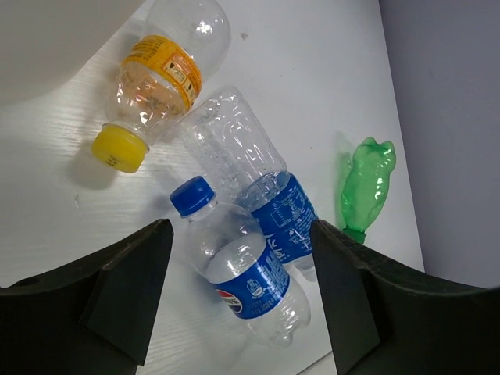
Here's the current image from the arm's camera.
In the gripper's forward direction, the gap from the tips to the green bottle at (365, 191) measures nineteen centimetres.
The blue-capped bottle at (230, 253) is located eight centimetres from the end effector's fingertips.
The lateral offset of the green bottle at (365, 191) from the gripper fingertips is seventeen centimetres right.
